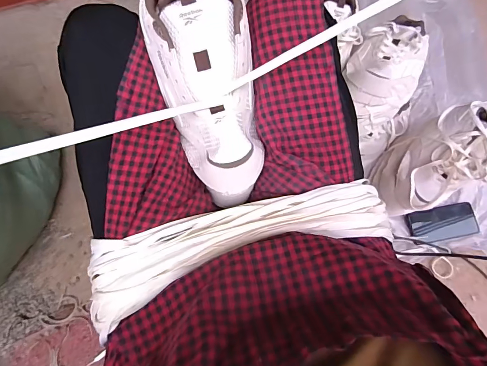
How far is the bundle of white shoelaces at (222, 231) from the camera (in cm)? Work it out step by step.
Edges: (90, 298), (379, 195)
Physical size across the view ≈ 32.9 cm
Apparent size = √((379 - 90)² + (298 - 195)²) = 307 px
Focal length ≈ 330 px
Depth = focal length × physical size / apparent size = 330 × 32.9 / 307 = 35.4 cm
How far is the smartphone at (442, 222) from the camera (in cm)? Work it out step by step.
Edges: (409, 231), (475, 216)
Physical size across the view ≈ 15.8 cm
Apparent size = √((475 - 409)² + (231 - 216)²) = 68 px
Depth = focal length × physical size / apparent size = 330 × 15.8 / 68 = 76.7 cm
